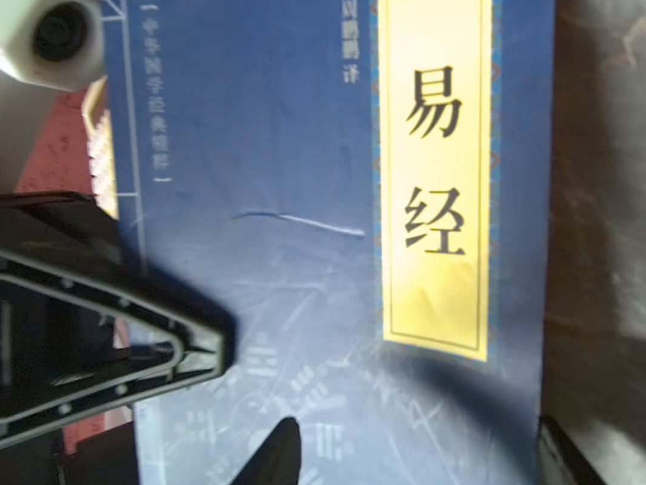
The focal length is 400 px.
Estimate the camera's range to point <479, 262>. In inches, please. 3.6 inches
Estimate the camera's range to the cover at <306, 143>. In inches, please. 4.6 inches
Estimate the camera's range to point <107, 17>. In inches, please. 5.3 inches
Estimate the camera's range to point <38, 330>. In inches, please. 5.8 inches
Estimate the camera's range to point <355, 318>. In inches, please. 4.6 inches
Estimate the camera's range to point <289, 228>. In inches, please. 4.8 inches
